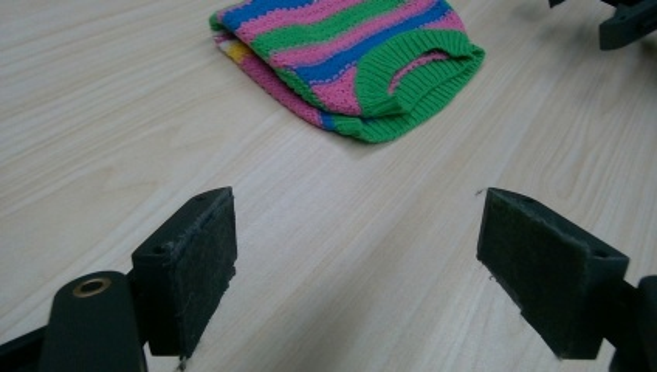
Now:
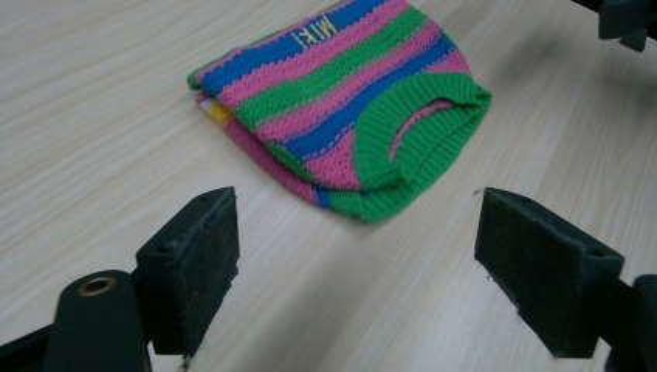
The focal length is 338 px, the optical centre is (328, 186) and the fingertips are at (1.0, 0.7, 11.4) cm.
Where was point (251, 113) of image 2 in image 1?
[266, 44]
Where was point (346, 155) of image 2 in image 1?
[348, 86]
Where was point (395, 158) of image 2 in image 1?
[393, 94]
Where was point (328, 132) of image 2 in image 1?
[333, 67]
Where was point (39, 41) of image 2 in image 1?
out of view
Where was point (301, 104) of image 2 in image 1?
[310, 43]
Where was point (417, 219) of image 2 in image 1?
[412, 146]
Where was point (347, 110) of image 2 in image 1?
[351, 52]
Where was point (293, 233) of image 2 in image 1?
[299, 148]
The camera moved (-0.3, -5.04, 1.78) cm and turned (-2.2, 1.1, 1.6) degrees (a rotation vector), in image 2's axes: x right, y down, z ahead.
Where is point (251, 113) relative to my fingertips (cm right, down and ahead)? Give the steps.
Same point in image 1: (266, 44)
Lens distortion: small
Without the rotation = (266, 44) rotated by (2.2, -1.1, -1.6) degrees = (254, 30)
Disparity in y = 30 - 113 = -83 px
Pixels from centre = 30 - 186 = -156 px
Depth = (focal length * move down - pixels from centre * move ahead) / disparity = (338 * (-5.04) - (-156) * 1.78) / (-83) = (-1703.52 - (-277.68)) / (-83) = -1425.84 / (-83) = 17.2 cm
Right of the camera = (x - centre x) * depth / focal length = (251 - 328) * 17.2 / 338 = -3.9 cm
Down from the camera = (y - centre y) * depth / focal length = (113 - 186) * 17.2 / 338 = -3.7 cm
Offset = (right, down, depth) - fingertips = (-3.9, -3.7, 17.2) - (1.0, 0.7, 11.4) = (-4.9, -4.4, 5.8) cm
If I closed now, would that point be between the fingertips? no
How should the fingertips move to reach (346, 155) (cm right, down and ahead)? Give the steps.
Same point in image 1: (348, 86)
Lens distortion: small
Without the rotation = (348, 86) rotated by (2.2, -1.1, -1.6) degrees = (339, 71)
Disparity in y = 71 - 155 = -84 px
Pixels from centre = 71 - 186 = -115 px
Depth = (focal length * move down - pixels from centre * move ahead) / disparity = (338 * (-5.04) - (-115) * 1.78) / (-84) = (-1703.52 - (-204.7)) / (-84) = -1498.82 / (-84) = 17.8 cm
Right of the camera = (x - centre x) * depth / focal length = (346 - 328) * 17.8 / 338 = 0.9 cm
Down from the camera = (y - centre y) * depth / focal length = (155 - 186) * 17.8 / 338 = -1.6 cm
Offset = (right, down, depth) - fingertips = (0.9, -1.6, 17.8) - (1.0, 0.7, 11.4) = (-0.1, -2.3, 6.4) cm
If I closed now, would that point be between the fingertips? no
